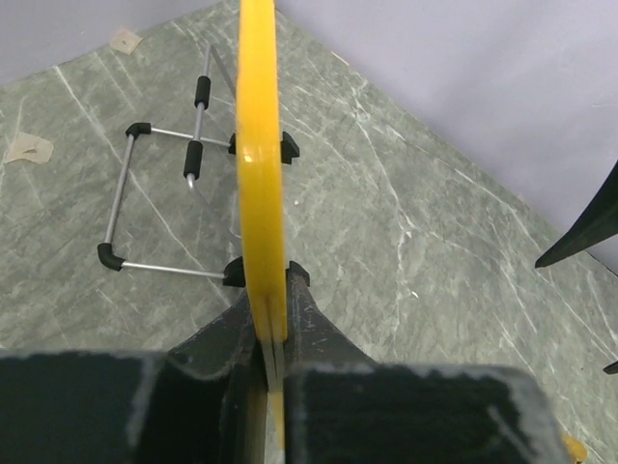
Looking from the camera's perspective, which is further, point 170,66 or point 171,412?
point 170,66

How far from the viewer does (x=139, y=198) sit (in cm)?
36.8

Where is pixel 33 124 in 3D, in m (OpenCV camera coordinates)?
(-0.247, -0.097, 0.366)

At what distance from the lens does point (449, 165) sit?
0.567 meters

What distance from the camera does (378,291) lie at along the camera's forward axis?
1.353 ft

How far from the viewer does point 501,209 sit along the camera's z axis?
0.560 metres

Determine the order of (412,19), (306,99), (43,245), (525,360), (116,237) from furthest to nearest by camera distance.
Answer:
1. (412,19)
2. (306,99)
3. (525,360)
4. (116,237)
5. (43,245)

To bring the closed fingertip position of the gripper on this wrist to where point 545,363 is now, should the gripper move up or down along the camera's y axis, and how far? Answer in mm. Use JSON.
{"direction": "down", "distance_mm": 122}

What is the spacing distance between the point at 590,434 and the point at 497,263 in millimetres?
194

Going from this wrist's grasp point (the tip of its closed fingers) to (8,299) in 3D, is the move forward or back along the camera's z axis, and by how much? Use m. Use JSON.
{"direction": "forward", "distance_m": 0.138}

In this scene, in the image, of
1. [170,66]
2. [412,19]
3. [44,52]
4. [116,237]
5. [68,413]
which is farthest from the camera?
[412,19]

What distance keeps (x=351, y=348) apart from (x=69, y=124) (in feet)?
1.295

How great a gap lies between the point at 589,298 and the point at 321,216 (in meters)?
0.371

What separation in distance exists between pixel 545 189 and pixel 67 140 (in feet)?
1.977

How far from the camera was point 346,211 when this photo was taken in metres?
0.452

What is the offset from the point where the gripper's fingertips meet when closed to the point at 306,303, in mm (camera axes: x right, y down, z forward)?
(9, 0, -38)

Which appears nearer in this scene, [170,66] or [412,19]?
[170,66]

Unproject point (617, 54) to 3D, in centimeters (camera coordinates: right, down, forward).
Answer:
(35.0, -20.1, 47.7)

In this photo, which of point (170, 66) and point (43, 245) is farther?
point (170, 66)

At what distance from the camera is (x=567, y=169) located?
1.887ft

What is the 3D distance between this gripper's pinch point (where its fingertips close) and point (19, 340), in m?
0.235

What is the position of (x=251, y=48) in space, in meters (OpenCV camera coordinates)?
(-0.010, -0.033, 0.074)

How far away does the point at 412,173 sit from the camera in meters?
0.530

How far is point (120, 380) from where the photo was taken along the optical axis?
1.30 inches

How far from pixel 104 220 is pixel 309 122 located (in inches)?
10.48

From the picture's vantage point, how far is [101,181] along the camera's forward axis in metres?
0.362

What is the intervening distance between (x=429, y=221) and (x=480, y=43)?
25.0 centimetres
